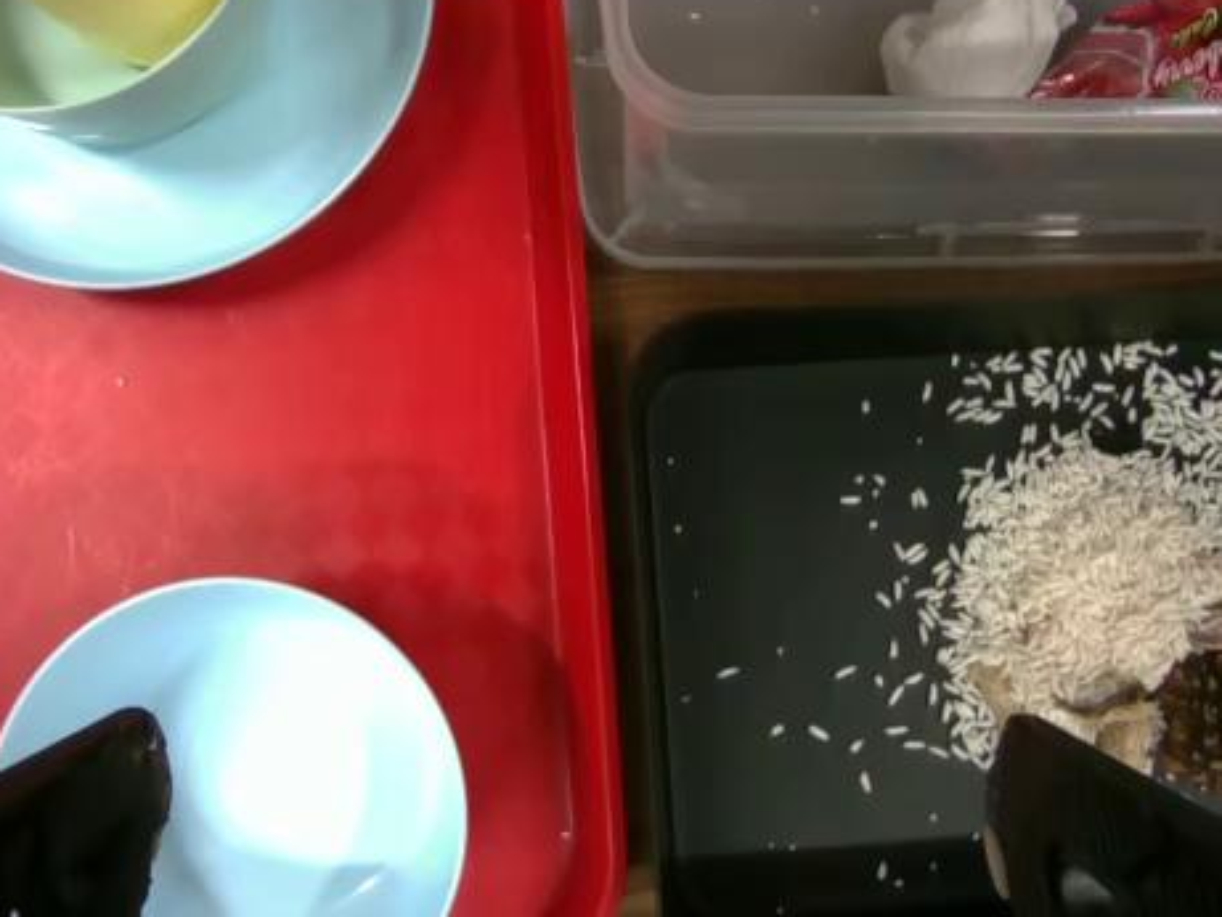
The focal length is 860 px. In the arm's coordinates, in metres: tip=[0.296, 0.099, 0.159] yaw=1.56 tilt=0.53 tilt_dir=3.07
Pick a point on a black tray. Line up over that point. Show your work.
Black tray: pixel (801, 573)
Spot straight below the gripper: (560, 606)
Gap right in the image ≈ 0.073 m
Gap up in the image ≈ 0.011 m
Image right, in the arm's axes = (cos(yaw), sin(yaw)) = (cos(1.56), sin(1.56)) = (0.011, 1.000)
Image up, in the arm's axes = (-sin(yaw), cos(yaw)) = (-1.000, 0.011)
Move = gap right × image right + gap up × image up = 0.073 × (0.011, 1.000) + 0.011 × (-1.000, 0.011) = (-0.010, 0.073) m
Target = tip + move = (0.296, 0.099) + (-0.010, 0.073) = (0.286, 0.172) m
Distance to move = √((-0.010)² + 0.073²) = 0.074 m
Lined up to begin with (within 0.02 m)? 0.074 ≥ 0.02, so no
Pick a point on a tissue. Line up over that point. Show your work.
Tissue: pixel (979, 25)
Spot straight below the gripper: (560, 606)
Gap right in the image ≈ 0.111 m
Gap up in the image ≈ 0.162 m
Image right, in the arm's axes = (cos(yaw), sin(yaw)) = (cos(1.56), sin(1.56)) = (0.011, 1.000)
Image up, in the arm's axes = (-sin(yaw), cos(yaw)) = (-1.000, 0.011)
Move = gap right × image right + gap up × image up = 0.111 × (0.011, 1.000) + 0.162 × (-1.000, 0.011) = (-0.161, 0.113) m
Target = tip + move = (0.296, 0.099) + (-0.161, 0.113) = (0.135, 0.212) m
Distance to move = √((-0.161)² + 0.113²) = 0.197 m
Lined up to begin with (within 0.02 m)? 0.197 ≥ 0.02, so no
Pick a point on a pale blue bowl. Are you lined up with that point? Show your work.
Pale blue bowl: pixel (3, 70)
Spot straight below the gripper: (560, 606)
Gap right in the image ≈ -0.166 m
Gap up in the image ≈ 0.155 m
Image right, in the arm's axes = (cos(yaw), sin(yaw)) = (cos(1.56), sin(1.56)) = (0.011, 1.000)
Image up, in the arm's axes = (-sin(yaw), cos(yaw)) = (-1.000, 0.011)
Move = gap right × image right + gap up × image up = -0.166 × (0.011, 1.000) + 0.155 × (-1.000, 0.011) = (-0.157, -0.164) m
Target = tip + move = (0.296, 0.099) + (-0.157, -0.164) = (0.139, -0.065) m
Distance to move = √((-0.157)² + (-0.164)²) = 0.227 m
Lined up (within 0.02 m)? 0.227 ≥ 0.02, so no
